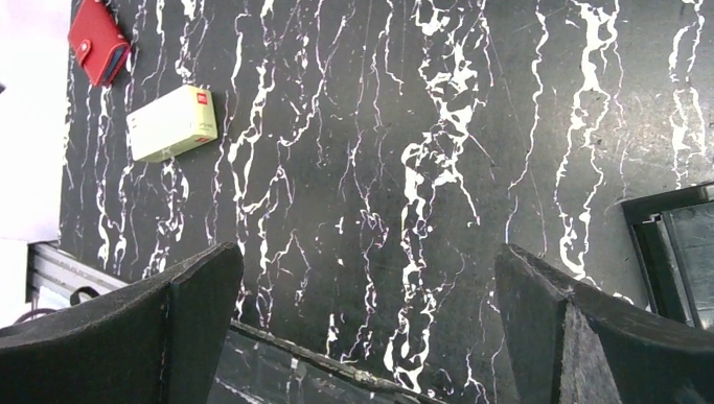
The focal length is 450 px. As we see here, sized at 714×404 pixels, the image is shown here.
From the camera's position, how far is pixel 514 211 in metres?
0.344

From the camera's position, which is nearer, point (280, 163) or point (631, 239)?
point (631, 239)

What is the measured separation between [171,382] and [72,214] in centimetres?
69.3

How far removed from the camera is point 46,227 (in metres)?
0.730

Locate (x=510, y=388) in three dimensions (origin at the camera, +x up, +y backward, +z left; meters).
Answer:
(-0.148, -0.349, -0.121)

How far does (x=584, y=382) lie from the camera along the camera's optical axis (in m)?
0.080

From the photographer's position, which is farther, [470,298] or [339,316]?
[339,316]

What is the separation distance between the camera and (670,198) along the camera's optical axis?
23.8 centimetres

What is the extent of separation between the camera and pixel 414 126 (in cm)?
38.7

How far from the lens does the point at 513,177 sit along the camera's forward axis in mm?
343

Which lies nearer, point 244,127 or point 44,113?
point 244,127

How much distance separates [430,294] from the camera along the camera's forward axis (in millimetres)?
384

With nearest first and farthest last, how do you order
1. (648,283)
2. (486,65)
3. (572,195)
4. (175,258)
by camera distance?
(648,283), (572,195), (486,65), (175,258)

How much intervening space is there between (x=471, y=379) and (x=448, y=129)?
20.6 centimetres

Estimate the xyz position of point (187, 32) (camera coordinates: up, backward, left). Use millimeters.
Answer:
(198, -541, 197)

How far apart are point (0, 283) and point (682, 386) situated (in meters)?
0.889

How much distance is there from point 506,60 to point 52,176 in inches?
27.15

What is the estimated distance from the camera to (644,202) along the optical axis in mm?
258

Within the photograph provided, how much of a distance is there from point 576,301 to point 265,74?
441 millimetres

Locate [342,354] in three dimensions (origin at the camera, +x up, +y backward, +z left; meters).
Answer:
(-0.146, -0.435, 0.013)

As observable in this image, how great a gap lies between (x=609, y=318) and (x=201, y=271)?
0.311 ft

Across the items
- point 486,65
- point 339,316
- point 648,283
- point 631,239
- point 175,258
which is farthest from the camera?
point 175,258

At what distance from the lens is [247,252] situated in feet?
1.636
